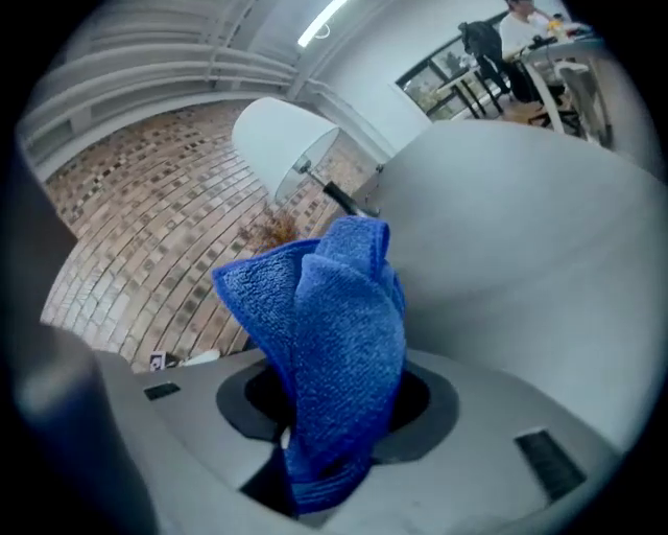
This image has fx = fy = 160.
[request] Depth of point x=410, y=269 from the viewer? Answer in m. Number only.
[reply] 0.179
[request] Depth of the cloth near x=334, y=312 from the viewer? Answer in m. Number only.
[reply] 0.069
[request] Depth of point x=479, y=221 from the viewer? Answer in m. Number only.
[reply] 0.128
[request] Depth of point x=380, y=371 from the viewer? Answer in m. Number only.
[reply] 0.063
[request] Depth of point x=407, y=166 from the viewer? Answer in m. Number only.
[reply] 0.393
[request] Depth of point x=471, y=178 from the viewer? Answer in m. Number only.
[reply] 0.164
